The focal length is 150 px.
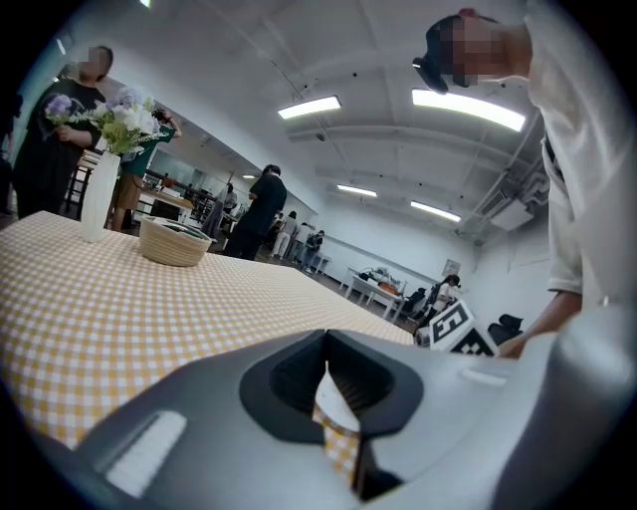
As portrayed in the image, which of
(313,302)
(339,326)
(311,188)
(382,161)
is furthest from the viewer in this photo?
(311,188)

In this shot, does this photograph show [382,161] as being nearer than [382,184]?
Yes

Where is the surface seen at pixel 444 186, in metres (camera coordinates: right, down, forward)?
(2.915, -1.604, 2.795)

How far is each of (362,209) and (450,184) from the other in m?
2.863

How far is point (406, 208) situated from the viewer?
420.8cm

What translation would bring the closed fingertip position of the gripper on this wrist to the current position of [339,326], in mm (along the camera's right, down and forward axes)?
(51, 177, 341)

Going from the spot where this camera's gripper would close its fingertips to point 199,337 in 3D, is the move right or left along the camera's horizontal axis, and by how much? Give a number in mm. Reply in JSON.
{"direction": "left", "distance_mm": 198}

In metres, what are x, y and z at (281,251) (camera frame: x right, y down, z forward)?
(-1.328, -0.093, 4.865)

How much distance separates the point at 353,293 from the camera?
429.4cm

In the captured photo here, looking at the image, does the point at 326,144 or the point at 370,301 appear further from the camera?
the point at 370,301

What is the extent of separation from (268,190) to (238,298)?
1495 mm

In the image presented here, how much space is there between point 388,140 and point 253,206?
8.827 feet

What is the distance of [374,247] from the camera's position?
478.1 cm

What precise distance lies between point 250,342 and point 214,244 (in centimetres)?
367.8

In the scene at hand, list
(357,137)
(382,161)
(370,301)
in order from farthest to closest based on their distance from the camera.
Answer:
(370,301) > (382,161) > (357,137)

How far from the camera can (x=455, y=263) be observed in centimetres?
364.9

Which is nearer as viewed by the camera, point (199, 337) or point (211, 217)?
point (199, 337)

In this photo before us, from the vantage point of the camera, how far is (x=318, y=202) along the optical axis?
5.685 m

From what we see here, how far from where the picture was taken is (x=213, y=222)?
269.9 centimetres

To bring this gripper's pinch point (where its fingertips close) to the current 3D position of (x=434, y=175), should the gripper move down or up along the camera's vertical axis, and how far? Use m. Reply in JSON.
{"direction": "up", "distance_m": 1.825}

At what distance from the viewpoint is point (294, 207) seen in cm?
561.2

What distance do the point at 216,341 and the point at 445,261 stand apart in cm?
532.7

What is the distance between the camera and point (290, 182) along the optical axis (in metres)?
4.271

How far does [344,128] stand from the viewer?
8.524ft

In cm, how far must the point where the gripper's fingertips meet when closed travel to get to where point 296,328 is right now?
27.0

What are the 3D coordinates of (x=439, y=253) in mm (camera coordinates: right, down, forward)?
(3593, -25, 3890)

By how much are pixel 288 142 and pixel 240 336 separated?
4781 millimetres
